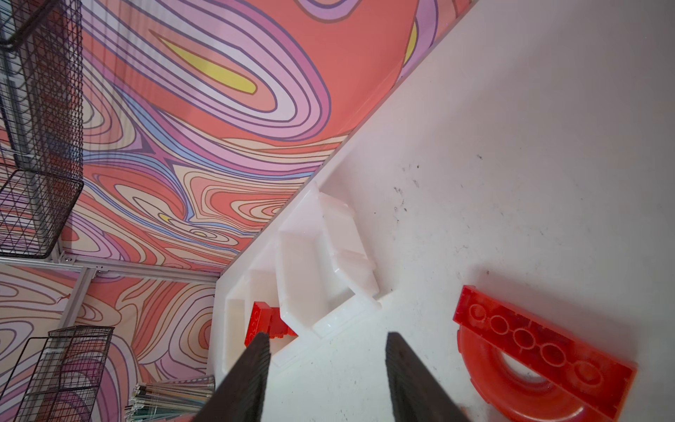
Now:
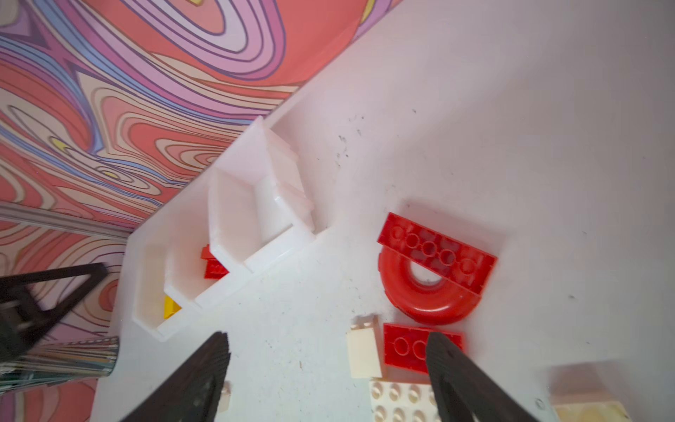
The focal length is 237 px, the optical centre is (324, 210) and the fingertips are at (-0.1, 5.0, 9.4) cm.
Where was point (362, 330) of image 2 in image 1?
out of view
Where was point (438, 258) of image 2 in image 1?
[540, 353]
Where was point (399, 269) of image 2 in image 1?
[486, 355]
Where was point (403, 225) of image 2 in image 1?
[484, 303]
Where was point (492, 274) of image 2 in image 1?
[629, 392]
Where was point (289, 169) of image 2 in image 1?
[346, 229]
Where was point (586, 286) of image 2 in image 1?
out of view
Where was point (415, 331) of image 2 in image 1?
out of view
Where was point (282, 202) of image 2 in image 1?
[342, 274]
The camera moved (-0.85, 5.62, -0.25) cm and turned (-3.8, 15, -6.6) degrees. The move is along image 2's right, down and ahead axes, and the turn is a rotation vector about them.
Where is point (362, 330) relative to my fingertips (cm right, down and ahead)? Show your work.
Match in image 1: out of view, so can't triangulate
Depth by eye ≈ 23.5 cm
Right of the camera ≈ 3.9 cm
Down from the camera ≈ 11.2 cm
Offset = (right, down, depth) - fingertips = (3.9, 11.2, 23.5) - (-0.1, 5.0, 9.4) = (4.0, 6.2, 14.1) cm
Would closing now pinch that exact spot? no
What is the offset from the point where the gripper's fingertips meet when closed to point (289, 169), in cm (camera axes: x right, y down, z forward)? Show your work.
Match in image 1: (346, 229)
Lens distortion: small, but non-square pixels can throw off triangulation
Depth by eye ≈ 32.3 cm
Right of the camera ≈ -4.8 cm
Down from the camera ≈ -5.2 cm
Offset = (right, down, depth) - fingertips = (-4.8, -5.2, 32.3) - (-0.1, 5.0, 9.4) = (-4.7, -10.2, 22.9) cm
Would closing now pinch that exact spot? no
